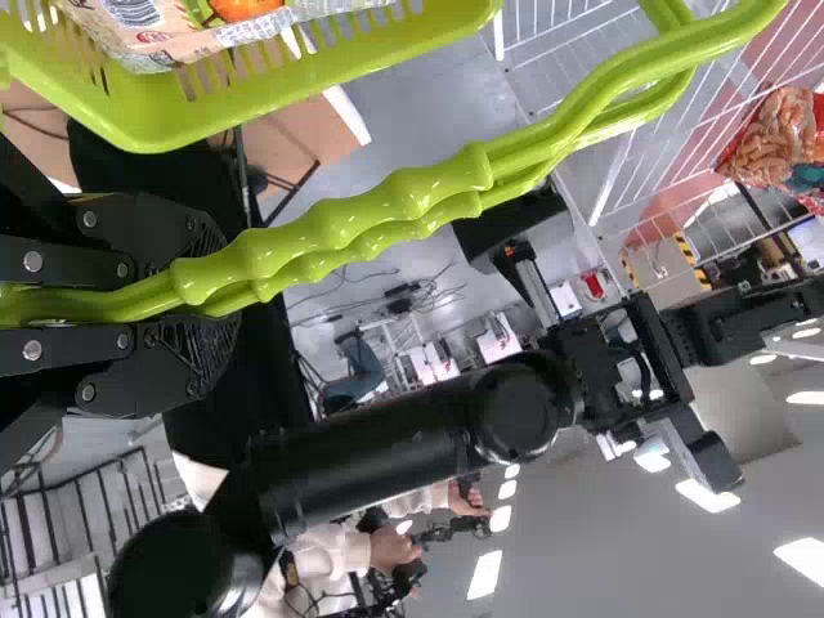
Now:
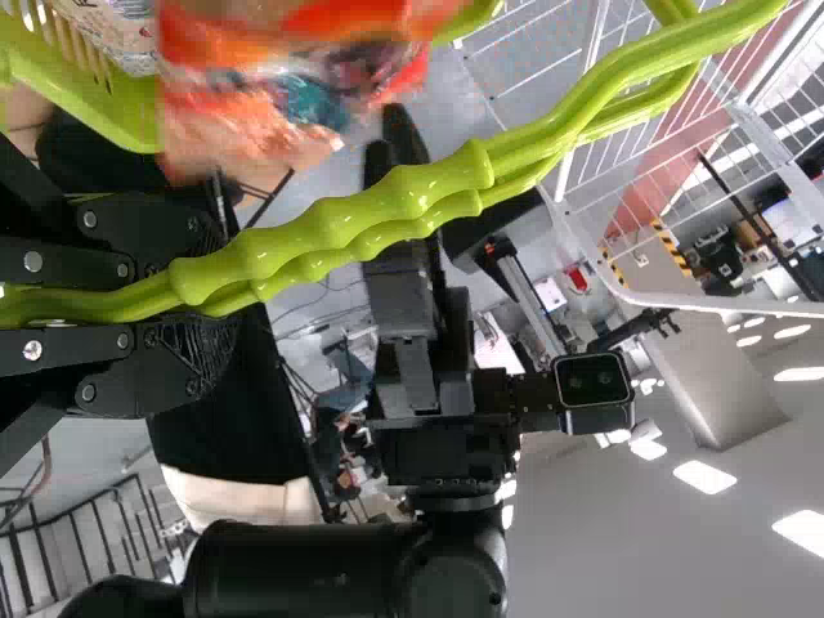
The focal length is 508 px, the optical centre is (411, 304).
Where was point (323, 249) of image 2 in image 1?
moved
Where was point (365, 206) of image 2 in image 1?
moved
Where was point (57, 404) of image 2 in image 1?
on the gripper
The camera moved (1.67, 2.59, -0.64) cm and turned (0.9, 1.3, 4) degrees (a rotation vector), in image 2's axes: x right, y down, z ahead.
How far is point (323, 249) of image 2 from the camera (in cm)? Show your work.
Same point in image 1: it moved, so can't triangulate
Depth by eye ≈ 14.0 cm
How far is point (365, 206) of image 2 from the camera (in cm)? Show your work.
Same point in image 1: it moved, so can't triangulate
Depth by eye ≈ 13.8 cm
